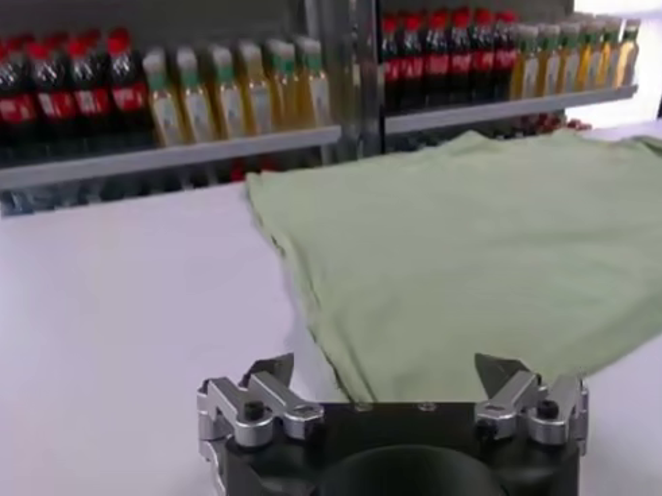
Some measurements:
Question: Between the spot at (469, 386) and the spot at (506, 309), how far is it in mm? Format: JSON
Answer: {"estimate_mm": 74}

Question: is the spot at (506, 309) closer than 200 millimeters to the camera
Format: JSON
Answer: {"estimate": false}

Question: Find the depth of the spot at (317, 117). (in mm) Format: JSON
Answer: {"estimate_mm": 1121}

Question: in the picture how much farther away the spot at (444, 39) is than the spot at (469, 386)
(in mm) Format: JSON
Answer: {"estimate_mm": 877}

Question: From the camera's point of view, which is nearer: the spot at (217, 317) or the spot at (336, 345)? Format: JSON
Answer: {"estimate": "spot at (336, 345)"}

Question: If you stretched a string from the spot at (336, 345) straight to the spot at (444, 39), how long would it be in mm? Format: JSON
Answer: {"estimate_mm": 1083}

